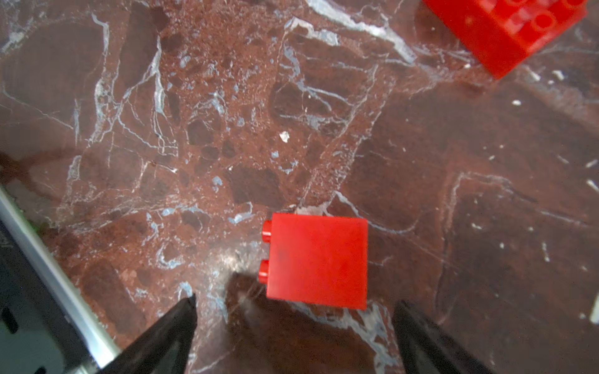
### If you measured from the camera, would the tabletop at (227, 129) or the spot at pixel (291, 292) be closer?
spot at pixel (291, 292)

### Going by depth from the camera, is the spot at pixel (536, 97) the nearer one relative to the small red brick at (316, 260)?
No

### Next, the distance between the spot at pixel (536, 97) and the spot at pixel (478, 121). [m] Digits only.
0.031

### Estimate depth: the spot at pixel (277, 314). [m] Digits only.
0.111

